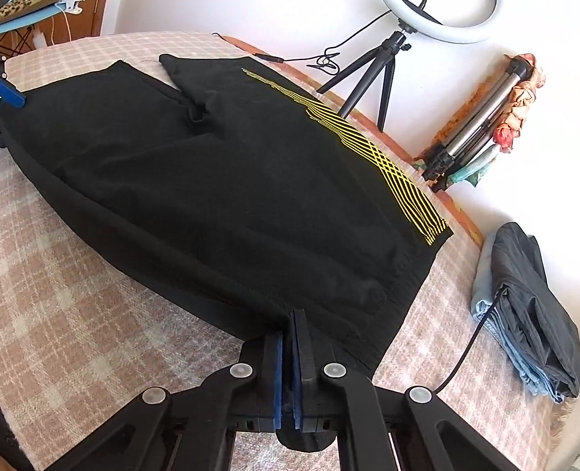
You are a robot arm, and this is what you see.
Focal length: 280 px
the black pants at pixel 233,191 observed depth (mm): 214
the checked bench at pixel 52,291 camera range (mm): 122
deeper object, pixel 363,130 vs pixel 164,239: pixel 363,130
pixel 86,211 z-depth (mm): 130
